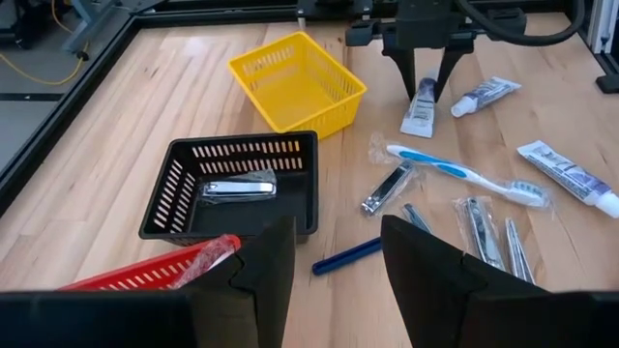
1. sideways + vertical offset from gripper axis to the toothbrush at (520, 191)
Right by 19.0 centimeters, down by 6.0 centimeters
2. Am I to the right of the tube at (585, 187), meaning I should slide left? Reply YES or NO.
NO
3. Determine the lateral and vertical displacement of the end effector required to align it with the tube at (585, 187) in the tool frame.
Right by 24.4 centimeters, down by 5.2 centimeters
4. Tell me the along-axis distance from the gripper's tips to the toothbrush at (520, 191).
18.0 centimeters
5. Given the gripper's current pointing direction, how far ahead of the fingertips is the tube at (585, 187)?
17.3 centimeters
